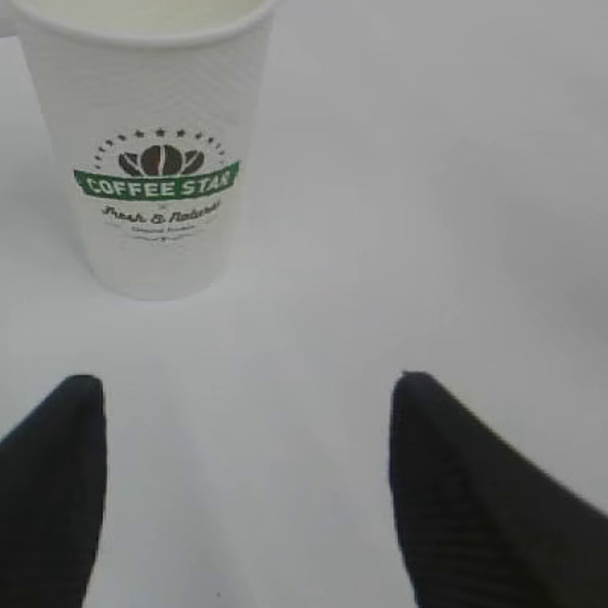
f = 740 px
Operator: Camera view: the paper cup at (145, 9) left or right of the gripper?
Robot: Left
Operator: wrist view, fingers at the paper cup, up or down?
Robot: Up
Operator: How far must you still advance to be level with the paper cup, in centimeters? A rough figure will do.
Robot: Approx. 18 cm
